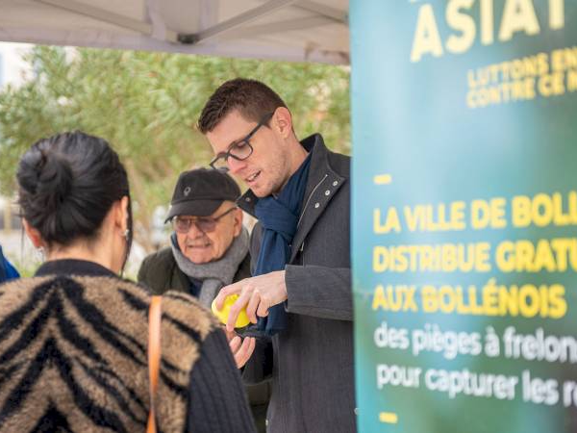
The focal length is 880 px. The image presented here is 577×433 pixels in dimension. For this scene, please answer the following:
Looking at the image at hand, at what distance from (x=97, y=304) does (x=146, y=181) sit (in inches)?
410

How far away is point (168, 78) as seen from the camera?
884 centimetres

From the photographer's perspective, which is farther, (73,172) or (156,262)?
(156,262)

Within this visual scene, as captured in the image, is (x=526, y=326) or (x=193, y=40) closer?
(x=526, y=326)

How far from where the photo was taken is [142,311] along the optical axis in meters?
1.81

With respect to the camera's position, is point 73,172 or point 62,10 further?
point 62,10

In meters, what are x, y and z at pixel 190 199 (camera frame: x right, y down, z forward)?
(-0.48, -0.08, 4.34)

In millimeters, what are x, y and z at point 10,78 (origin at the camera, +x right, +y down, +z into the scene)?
(-9869, -4892, 31254)

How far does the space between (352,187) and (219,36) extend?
278 centimetres

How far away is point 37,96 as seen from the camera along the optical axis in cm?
997

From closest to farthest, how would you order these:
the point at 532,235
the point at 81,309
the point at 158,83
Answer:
the point at 532,235
the point at 81,309
the point at 158,83

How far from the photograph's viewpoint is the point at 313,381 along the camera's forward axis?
2.82 metres

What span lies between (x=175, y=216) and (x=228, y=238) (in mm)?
289

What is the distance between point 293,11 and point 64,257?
9.06 ft

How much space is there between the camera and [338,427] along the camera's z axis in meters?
2.78

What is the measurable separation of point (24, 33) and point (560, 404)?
340cm

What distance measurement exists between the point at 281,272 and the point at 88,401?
933mm

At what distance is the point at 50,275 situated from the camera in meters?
1.84

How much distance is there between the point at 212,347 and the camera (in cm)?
181

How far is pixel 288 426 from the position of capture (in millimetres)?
2908

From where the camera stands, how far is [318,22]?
176 inches

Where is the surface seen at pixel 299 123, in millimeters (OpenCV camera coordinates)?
(115, -970, 9244)

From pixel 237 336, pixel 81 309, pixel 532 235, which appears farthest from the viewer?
pixel 237 336
